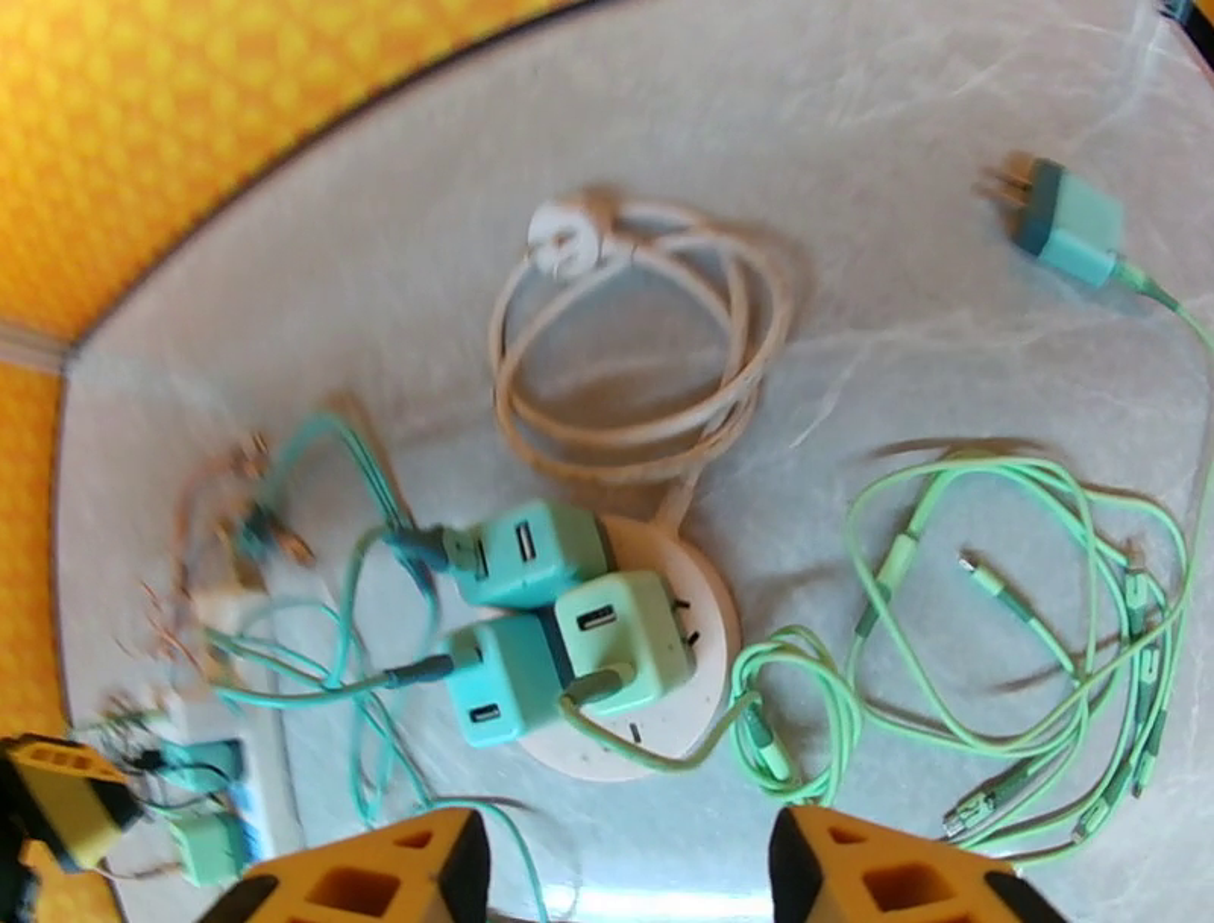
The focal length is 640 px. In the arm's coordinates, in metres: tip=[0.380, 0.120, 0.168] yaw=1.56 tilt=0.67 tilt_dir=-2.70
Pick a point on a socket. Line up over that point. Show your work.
Socket: pixel (686, 715)
Spot straight below the gripper: (767, 668)
Error right in the image ≈ -0.026 m
Error up in the image ≈ -0.013 m
Image right, in the arm's axes = (cos(yaw), sin(yaw)) = (cos(1.56), sin(1.56)) = (0.011, 1.000)
Image up, in the arm's axes = (-sin(yaw), cos(yaw)) = (-1.000, 0.011)
Move = error right × image right + error up × image up = -0.026 × (0.011, 1.000) + (-0.013) × (-1.000, 0.011) = (0.013, -0.026) m
Target = tip + move = (0.380, 0.120) + (0.013, -0.026) = (0.393, 0.094) m
Distance to move = √(0.013² + (-0.026)²) = 0.029 m
Lined up to begin with (within 0.02 m)? 0.029 ≥ 0.02, so no
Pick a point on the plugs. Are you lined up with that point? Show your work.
Plugs: pixel (565, 621)
Spot straight below the gripper: (767, 668)
Error right in the image ≈ -0.052 m
Error up in the image ≈ 0.023 m
Image right, in the arm's axes = (cos(yaw), sin(yaw)) = (cos(1.56), sin(1.56)) = (0.011, 1.000)
Image up, in the arm's axes = (-sin(yaw), cos(yaw)) = (-1.000, 0.011)
Move = error right × image right + error up × image up = -0.052 × (0.011, 1.000) + 0.023 × (-1.000, 0.011) = (-0.024, -0.052) m
Target = tip + move = (0.380, 0.120) + (-0.024, -0.052) = (0.356, 0.068) m
Distance to move = √((-0.024)² + (-0.052)²) = 0.057 m
Lined up (within 0.02 m)? 0.057 ≥ 0.02, so no
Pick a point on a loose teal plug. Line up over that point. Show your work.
Loose teal plug: pixel (1070, 219)
Spot straight below the gripper: (767, 668)
Error right in the image ≈ 0.139 m
Error up in the image ≈ 0.169 m
Image right, in the arm's axes = (cos(yaw), sin(yaw)) = (cos(1.56), sin(1.56)) = (0.011, 1.000)
Image up, in the arm's axes = (-sin(yaw), cos(yaw)) = (-1.000, 0.011)
Move = error right × image right + error up × image up = 0.139 × (0.011, 1.000) + 0.169 × (-1.000, 0.011) = (-0.167, 0.141) m
Target = tip + move = (0.380, 0.120) + (-0.167, 0.141) = (0.213, 0.261) m
Distance to move = √((-0.167)² + 0.141²) = 0.219 m
Lined up to begin with (within 0.02 m)? 0.219 ≥ 0.02, so no
